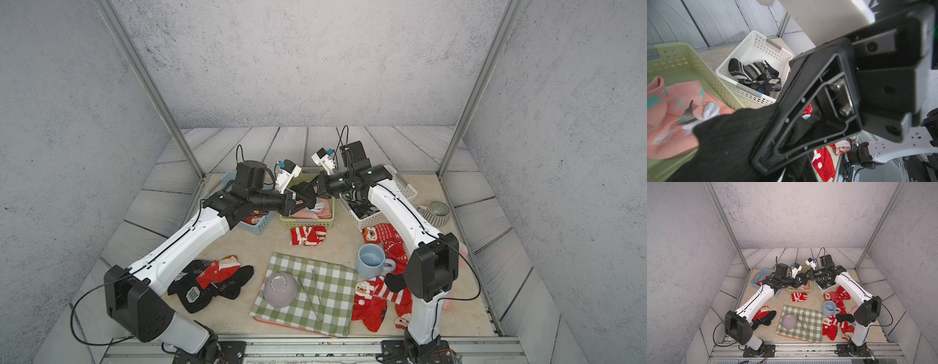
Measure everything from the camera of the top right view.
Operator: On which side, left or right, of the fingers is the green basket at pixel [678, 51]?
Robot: left
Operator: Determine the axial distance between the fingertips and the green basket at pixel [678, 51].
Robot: 24.5 centimetres
